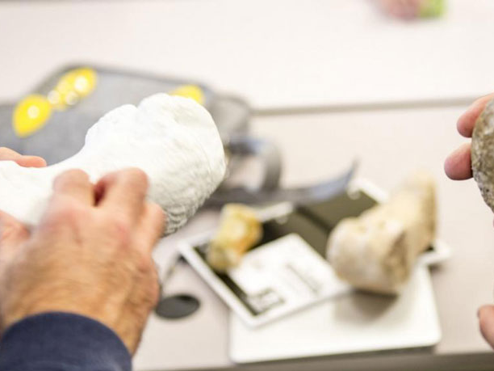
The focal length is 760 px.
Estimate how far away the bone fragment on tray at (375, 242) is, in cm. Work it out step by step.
Opposite edges: (397, 188), (397, 294)
True span ≈ 15.4 cm
Span in the image = 294 − 188 = 106 px
Distance from the camera = focal length × true span / span in the image = 760 × 15.4 / 106 = 110.4 cm
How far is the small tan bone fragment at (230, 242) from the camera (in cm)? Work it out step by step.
Opposite edges: (248, 206), (221, 272)
True span ≈ 11.4 cm
Span in the image = √((248 − 221)² + (272 − 206)²) = 71 px
Distance from the camera = focal length × true span / span in the image = 760 × 11.4 / 71 = 122.0 cm
